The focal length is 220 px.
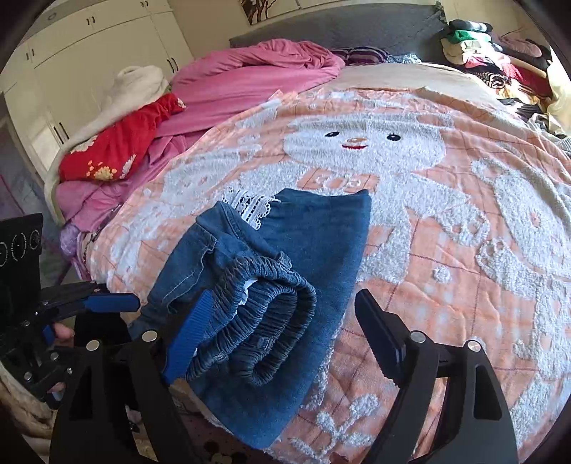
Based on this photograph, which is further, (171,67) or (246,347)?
(171,67)

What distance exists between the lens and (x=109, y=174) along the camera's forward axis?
0.500 m

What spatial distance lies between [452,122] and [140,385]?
1.672 ft

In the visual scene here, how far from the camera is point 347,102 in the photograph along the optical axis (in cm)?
46.0

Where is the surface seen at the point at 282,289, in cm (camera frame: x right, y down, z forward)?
(0.0, 3.7, 14.7)

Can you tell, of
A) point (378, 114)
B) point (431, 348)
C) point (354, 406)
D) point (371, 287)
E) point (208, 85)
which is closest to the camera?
point (431, 348)

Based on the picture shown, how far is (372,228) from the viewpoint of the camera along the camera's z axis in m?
0.202

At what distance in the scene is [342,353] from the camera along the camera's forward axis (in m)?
0.141

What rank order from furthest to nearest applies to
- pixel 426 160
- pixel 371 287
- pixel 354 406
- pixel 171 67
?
pixel 171 67
pixel 426 160
pixel 371 287
pixel 354 406

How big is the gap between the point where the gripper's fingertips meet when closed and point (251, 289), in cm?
2.8

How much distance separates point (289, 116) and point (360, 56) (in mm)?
1368

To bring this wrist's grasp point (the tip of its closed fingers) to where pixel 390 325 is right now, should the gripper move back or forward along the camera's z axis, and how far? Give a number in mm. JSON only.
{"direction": "back", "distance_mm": 51}

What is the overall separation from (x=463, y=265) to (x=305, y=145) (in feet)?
1.036

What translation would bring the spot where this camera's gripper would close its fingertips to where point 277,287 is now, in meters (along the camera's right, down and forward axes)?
(-0.005, -0.001, 0.016)

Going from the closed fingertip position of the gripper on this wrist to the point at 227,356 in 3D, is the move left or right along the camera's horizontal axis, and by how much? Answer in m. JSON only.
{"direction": "left", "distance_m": 0.039}

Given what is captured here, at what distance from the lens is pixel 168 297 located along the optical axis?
0.170 m

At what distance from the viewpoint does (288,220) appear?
21.4 cm

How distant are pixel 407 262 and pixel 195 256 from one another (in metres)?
0.192

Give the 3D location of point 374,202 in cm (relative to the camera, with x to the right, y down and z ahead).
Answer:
(10.2, -3.7, 22.9)

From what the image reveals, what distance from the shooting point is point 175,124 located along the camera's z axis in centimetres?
59.8

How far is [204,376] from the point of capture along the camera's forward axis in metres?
0.155

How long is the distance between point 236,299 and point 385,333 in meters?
0.091

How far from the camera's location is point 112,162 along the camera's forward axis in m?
0.499

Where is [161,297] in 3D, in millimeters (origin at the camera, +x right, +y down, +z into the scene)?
(-112, 58, 174)

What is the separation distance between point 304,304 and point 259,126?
549 mm

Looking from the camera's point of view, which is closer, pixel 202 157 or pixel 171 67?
pixel 202 157

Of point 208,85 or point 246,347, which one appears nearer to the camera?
point 246,347
